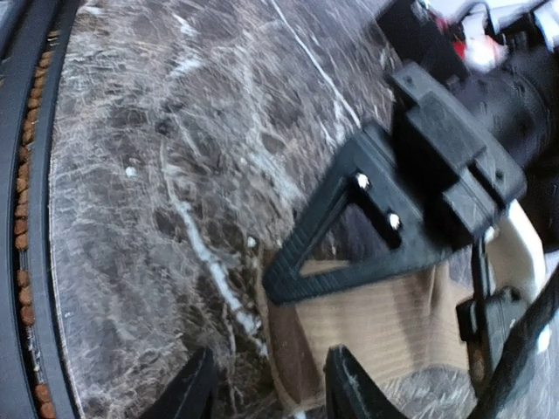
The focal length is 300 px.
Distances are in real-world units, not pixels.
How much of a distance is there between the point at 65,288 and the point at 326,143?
0.183 meters

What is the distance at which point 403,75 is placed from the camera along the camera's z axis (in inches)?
3.64

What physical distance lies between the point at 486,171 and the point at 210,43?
0.200 m

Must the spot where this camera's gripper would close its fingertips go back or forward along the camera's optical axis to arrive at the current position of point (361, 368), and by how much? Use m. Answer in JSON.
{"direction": "back", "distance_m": 0.019}

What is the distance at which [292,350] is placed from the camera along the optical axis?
137 millimetres

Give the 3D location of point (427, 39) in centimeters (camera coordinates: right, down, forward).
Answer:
(20.6, -22.4, 31.4)

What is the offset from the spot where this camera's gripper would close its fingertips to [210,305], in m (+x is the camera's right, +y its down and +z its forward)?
(-0.028, -0.008, 0.037)

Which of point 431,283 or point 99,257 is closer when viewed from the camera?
point 99,257

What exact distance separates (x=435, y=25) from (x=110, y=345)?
453mm

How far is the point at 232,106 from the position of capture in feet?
0.597

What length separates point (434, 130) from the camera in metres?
0.084

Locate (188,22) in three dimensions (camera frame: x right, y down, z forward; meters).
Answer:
(-0.065, -0.147, 0.197)

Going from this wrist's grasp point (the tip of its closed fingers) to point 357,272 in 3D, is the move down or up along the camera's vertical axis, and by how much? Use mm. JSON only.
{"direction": "up", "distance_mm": 27}

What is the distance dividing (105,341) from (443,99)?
0.158 m

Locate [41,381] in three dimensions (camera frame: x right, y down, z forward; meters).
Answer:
(-0.094, 0.070, 0.083)

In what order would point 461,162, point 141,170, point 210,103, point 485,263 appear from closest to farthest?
point 461,162 → point 485,263 → point 141,170 → point 210,103

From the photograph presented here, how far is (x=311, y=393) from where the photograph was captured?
5.22 inches

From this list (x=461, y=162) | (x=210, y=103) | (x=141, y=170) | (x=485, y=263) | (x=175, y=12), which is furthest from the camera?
(x=175, y=12)

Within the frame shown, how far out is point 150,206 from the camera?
0.135 m

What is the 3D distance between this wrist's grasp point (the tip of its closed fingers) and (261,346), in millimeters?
43

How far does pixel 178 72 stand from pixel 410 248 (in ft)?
0.548

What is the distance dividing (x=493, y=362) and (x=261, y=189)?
14.4 cm

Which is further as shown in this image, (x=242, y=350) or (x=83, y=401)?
(x=242, y=350)

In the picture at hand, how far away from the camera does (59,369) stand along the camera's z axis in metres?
0.089

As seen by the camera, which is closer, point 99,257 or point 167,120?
point 99,257

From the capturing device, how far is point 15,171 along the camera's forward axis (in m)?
0.107

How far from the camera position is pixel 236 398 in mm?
118
